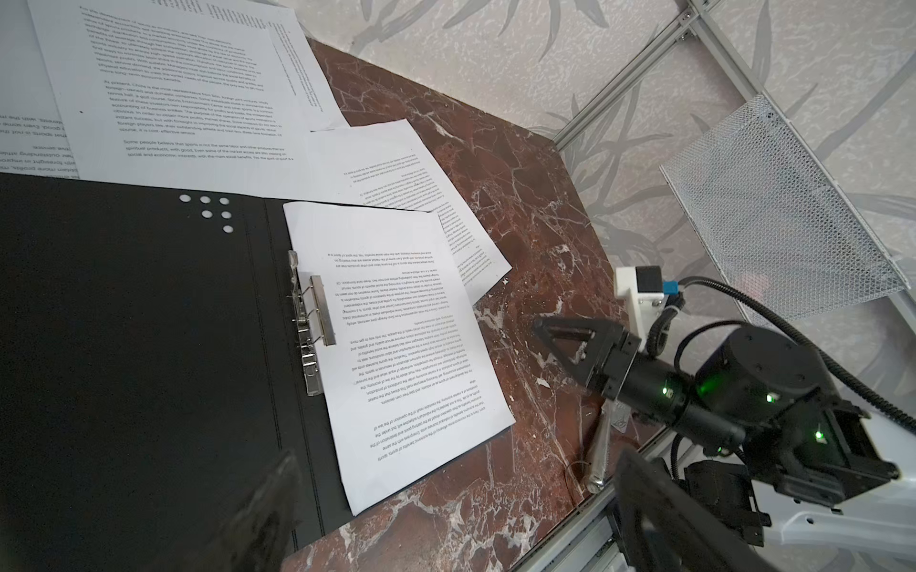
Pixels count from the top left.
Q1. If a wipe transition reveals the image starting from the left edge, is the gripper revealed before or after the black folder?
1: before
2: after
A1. 2: after

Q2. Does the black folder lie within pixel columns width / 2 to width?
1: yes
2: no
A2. 2: no

